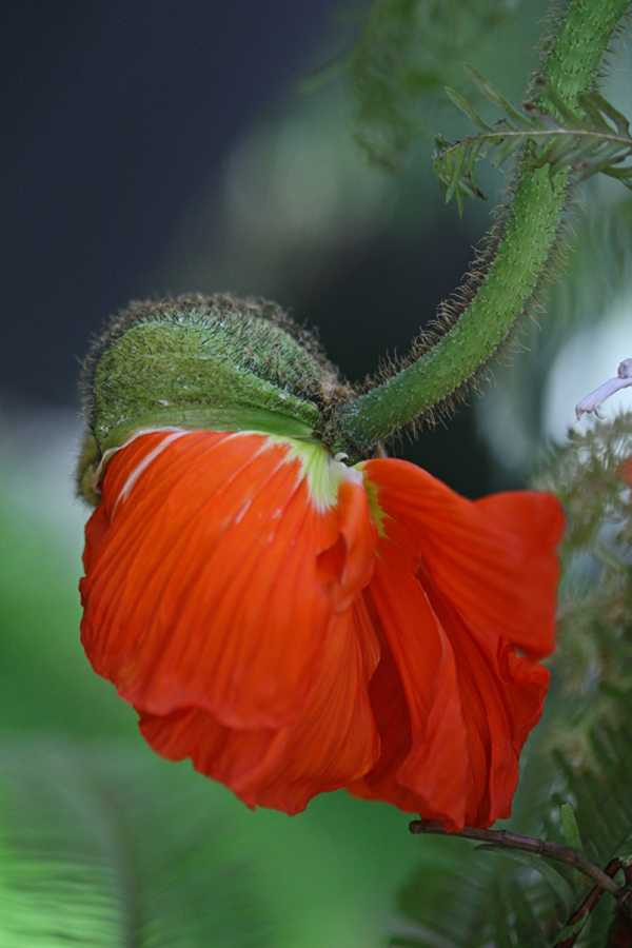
**Estimate the camera's range to the crumpled red petal at pixel (456,654). Give it in cm.**
9.5cm

**Quick one: depth of the green calyx at pixel (204,375) (cm)?**
10.1cm

**quick q: pixel (239,670) under 21cm from the cam? True or false?**
True

**Not the pixel distance, the real one: how far is pixel (209,494) from the green calyx at pixel (204,375) (cm)?**
1.6cm

